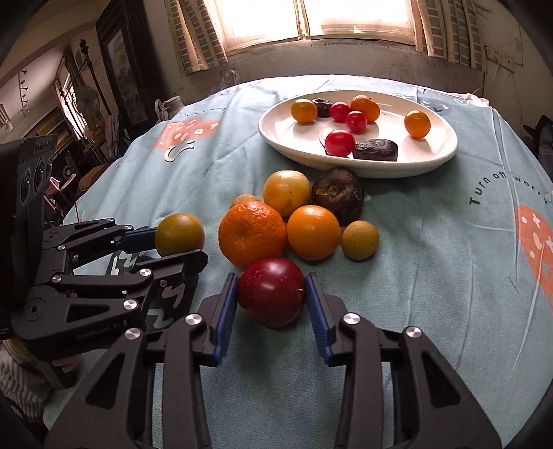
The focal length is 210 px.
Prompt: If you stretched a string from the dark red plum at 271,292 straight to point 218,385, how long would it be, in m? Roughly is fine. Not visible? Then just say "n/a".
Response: 0.07 m

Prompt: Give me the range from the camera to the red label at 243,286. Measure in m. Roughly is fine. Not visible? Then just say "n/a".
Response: n/a

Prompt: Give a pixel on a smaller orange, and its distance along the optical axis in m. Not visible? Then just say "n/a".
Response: 314,232, 0.13 m

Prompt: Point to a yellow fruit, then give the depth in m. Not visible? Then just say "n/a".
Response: 287,192, 0.15 m

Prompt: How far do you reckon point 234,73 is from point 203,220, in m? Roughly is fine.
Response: 1.17 m

